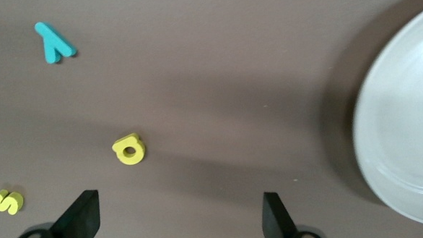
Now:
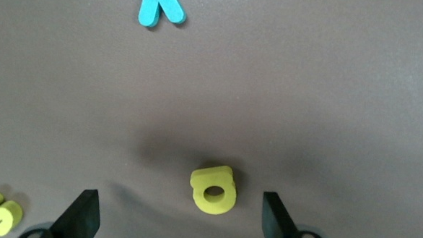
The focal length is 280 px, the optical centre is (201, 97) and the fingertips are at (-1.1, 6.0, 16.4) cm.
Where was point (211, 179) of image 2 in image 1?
[124, 143]
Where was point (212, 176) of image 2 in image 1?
[124, 141]
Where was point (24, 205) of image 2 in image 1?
[23, 192]
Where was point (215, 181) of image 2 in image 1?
[127, 144]
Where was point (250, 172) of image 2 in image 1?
[149, 132]
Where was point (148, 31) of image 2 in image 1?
[56, 65]
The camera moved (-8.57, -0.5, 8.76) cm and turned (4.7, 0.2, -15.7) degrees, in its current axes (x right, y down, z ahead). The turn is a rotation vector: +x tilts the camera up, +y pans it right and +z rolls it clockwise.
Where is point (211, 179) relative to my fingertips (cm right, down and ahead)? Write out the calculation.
Match in image 1: (124, 143)
Lens distortion: small
Corrected for the turn = (124, 143) rotated by (-4.7, -0.2, 15.7) degrees = (109, 144)
Parallax in x = 109 - 211 = -102 px
Pixels from centre = 109 - 201 = -92 px
Depth = (focal length * move right - pixels from centre * move ahead) / parallax = (280 * (-8.57) - (-92) * 8.76) / (-102) = (-2399.6 - (-805.92)) / (-102) = -1593.68 / (-102) = 15.6 cm
Right of the camera = (x - centre x) * depth / focal length = (211 - 201) * 15.6 / 280 = 0.6 cm
Down from the camera = (y - centre y) * depth / focal length = (179 - 97) * 15.6 / 280 = 4.6 cm
Offset = (right, down, depth) - fingertips = (0.6, 4.6, 15.6) - (-1.1, 6.0, 16.4) = (1.7, -1.4, -0.8) cm
Between the fingers? maybe
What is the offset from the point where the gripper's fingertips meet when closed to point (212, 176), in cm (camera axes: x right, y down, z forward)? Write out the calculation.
Match in image 1: (124, 141)
Lens distortion: small
Corrected for the turn = (124, 141) rotated by (-4.7, -0.2, 15.7) degrees = (110, 142)
Parallax in x = 110 - 212 = -102 px
Pixels from centre = 110 - 201 = -91 px
Depth = (focal length * move right - pixels from centre * move ahead) / parallax = (280 * (-8.57) - (-91) * 8.76) / (-102) = (-2399.6 - (-797.16)) / (-102) = -1602.44 / (-102) = 15.7 cm
Right of the camera = (x - centre x) * depth / focal length = (212 - 201) * 15.7 / 280 = 0.6 cm
Down from the camera = (y - centre y) * depth / focal length = (176 - 97) * 15.7 / 280 = 4.4 cm
Offset = (right, down, depth) - fingertips = (0.6, 4.4, 15.7) - (-1.1, 6.0, 16.4) = (1.7, -1.6, -0.7) cm
Between the fingers? maybe
